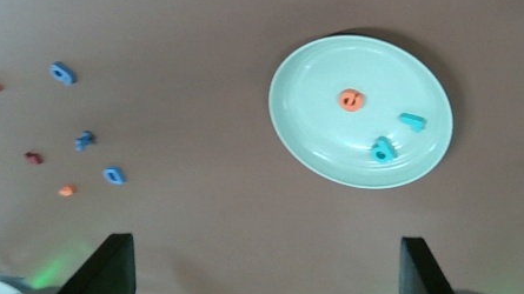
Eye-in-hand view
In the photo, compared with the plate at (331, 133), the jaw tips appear lower.
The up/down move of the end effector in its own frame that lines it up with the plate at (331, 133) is 1.7 inches down.
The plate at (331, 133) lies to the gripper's right.
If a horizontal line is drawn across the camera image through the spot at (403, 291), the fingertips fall above it.
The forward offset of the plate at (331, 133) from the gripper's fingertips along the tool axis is 14.5 inches.
